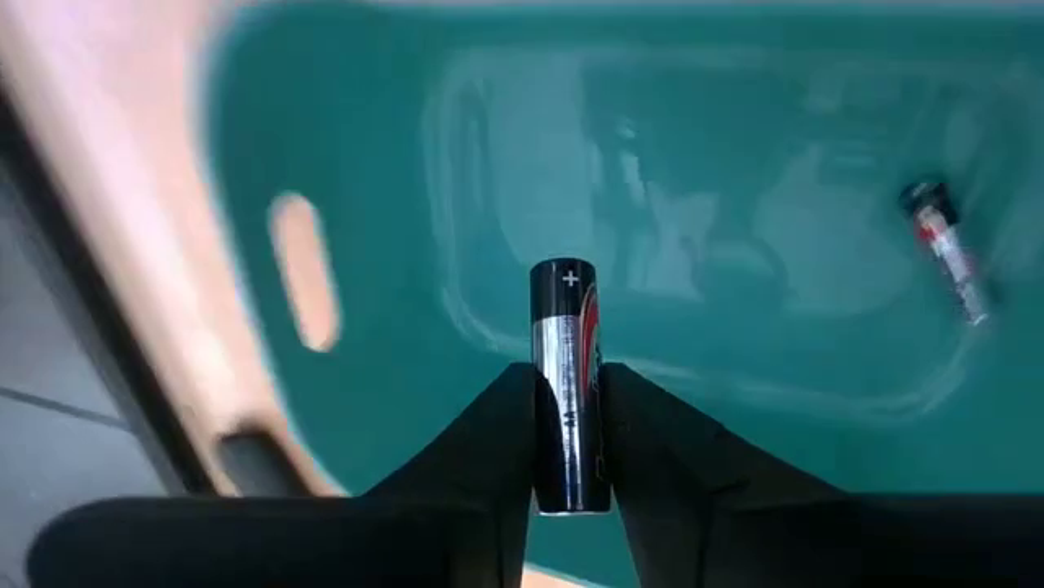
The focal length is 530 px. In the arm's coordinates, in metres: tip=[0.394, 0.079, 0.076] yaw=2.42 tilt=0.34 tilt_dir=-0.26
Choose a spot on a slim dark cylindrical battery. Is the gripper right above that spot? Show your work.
Slim dark cylindrical battery: pixel (571, 482)
Where the gripper would land: (575, 391)
Error right in the picture ≈ 0.005 m
Error up in the picture ≈ 0.000 m
Picture right, in the arm's axes = (cos(yaw), sin(yaw)) = (cos(2.42), sin(2.42)) = (-0.751, 0.661)
Picture up, in the arm's axes = (-sin(yaw), cos(yaw)) = (-0.661, -0.751)
Move = error right * picture right + error up * picture up = 0.005 * (-0.751, 0.661) + 0.000 * (-0.661, -0.751) = (-0.004, 0.003) m
Target = tip + move = (0.394, 0.079) + (-0.004, 0.003) = (0.390, 0.082) m
Length of the move = sqrt((-0.004)^2 + 0.003^2) = 0.005 m
Lined up (within 0.02 m)? 0.005 < 0.02, so yes
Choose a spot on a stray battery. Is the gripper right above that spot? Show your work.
Stray battery: pixel (930, 209)
Where the gripper would land: (575, 391)
Error right in the picture ≈ 0.079 m
Error up in the picture ≈ 0.022 m
Picture right, in the arm's axes = (cos(yaw), sin(yaw)) = (cos(2.42), sin(2.42)) = (-0.751, 0.661)
Picture up, in the arm's axes = (-sin(yaw), cos(yaw)) = (-0.661, -0.751)
Move = error right * picture right + error up * picture up = 0.079 * (-0.751, 0.661) + 0.022 * (-0.661, -0.751) = (-0.074, 0.036) m
Target = tip + move = (0.394, 0.079) + (-0.074, 0.036) = (0.320, 0.115) m
Length of the move = sqrt((-0.074)^2 + 0.036^2) = 0.082 m
Lined up (within 0.02 m)? 0.082 >= 0.02, so no
